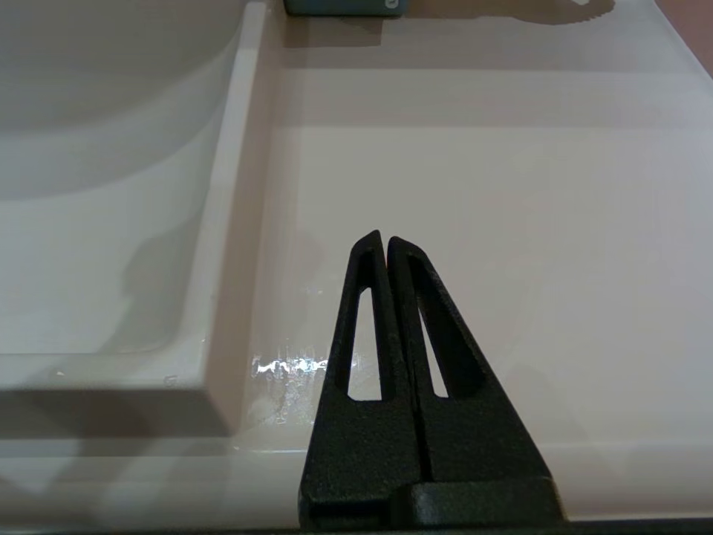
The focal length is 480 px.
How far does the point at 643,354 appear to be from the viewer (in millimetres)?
257

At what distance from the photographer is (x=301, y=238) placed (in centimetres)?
30.2

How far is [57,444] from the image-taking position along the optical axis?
22.9 cm

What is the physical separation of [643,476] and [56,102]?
19.80 inches

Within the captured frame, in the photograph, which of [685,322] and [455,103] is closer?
[685,322]

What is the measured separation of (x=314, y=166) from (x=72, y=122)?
9.63 inches

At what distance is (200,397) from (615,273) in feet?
0.795

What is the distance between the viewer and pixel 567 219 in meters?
0.310

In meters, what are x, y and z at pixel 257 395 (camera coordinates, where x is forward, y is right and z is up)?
(0.245, -0.051, -0.066)

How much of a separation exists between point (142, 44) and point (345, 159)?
0.663 feet

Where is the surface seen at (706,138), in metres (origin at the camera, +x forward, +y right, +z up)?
(0.356, 0.262, 0.097)

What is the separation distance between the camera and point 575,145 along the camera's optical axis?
1.145ft

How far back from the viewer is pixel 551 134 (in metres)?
0.356

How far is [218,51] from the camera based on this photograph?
0.388m

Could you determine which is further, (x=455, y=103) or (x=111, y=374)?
(x=455, y=103)

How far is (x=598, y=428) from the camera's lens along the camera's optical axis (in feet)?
0.764

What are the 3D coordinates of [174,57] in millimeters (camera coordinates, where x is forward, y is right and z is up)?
(392, -150, 173)

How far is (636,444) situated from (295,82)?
34.2 centimetres

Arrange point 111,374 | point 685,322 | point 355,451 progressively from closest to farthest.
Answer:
point 355,451 → point 111,374 → point 685,322

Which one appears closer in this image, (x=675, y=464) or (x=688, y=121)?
(x=675, y=464)

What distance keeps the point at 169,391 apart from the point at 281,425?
0.062 m

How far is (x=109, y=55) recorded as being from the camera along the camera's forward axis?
0.394 metres

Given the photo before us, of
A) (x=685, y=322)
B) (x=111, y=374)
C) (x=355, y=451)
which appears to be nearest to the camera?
(x=355, y=451)
